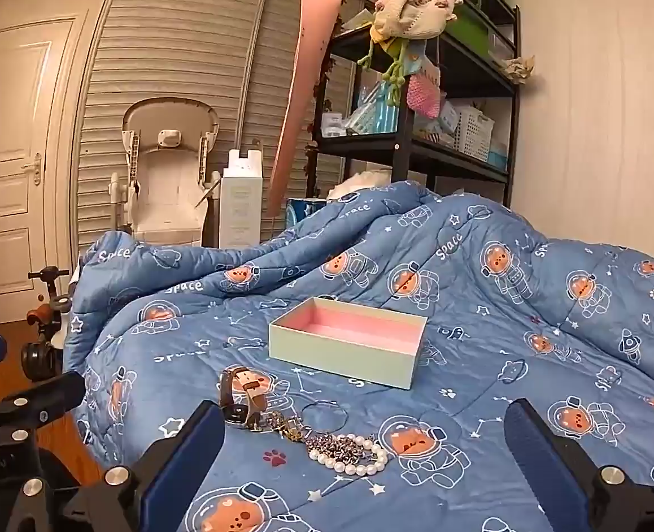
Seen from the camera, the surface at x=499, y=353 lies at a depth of 51cm.
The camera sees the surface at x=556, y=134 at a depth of 124cm.
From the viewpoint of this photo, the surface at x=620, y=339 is 45cm away.
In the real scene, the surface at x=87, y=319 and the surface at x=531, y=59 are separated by 177cm, point to point.
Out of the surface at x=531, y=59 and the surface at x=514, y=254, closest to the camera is the surface at x=514, y=254.
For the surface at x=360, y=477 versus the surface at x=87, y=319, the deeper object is the surface at x=87, y=319.
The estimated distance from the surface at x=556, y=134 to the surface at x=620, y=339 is 119cm.
